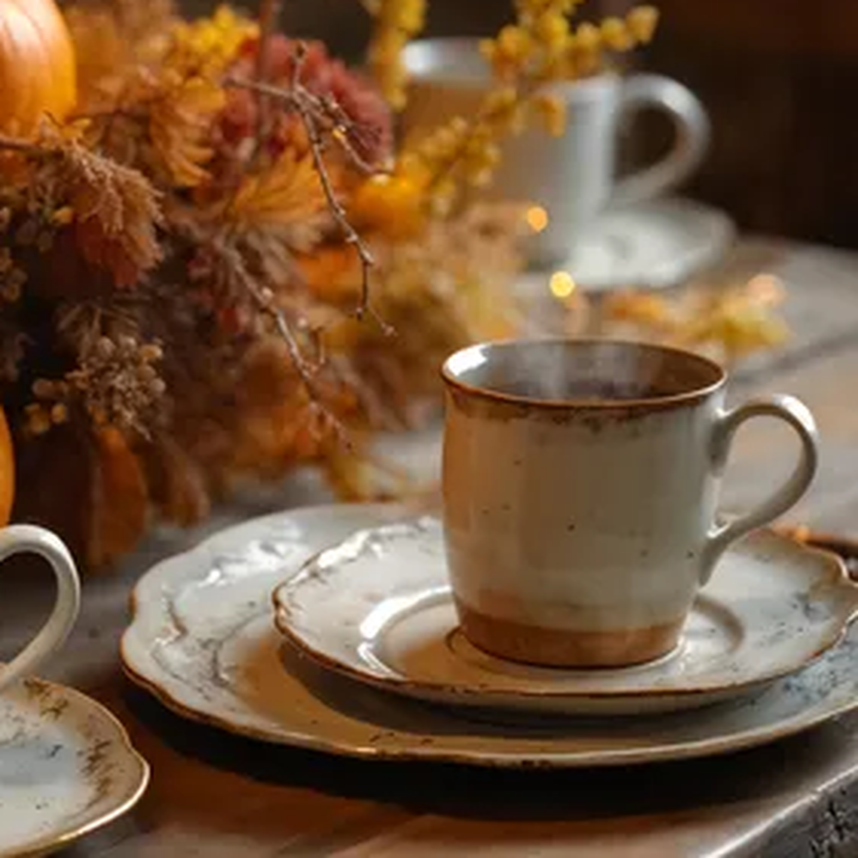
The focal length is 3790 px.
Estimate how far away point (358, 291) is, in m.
1.400
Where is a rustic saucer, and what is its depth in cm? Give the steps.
Location: (645, 245)
Endpoints: (523, 279), (734, 227)
Size in pixels = √((734 - 523)² + (279 - 227)²) = 217 px
Real size ≈ 9.6 cm
Distance = focal length · real size / size in pixels = 3790 · 9.6 / 217 = 167.7 cm
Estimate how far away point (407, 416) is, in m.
1.396
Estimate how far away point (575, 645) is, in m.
1.122
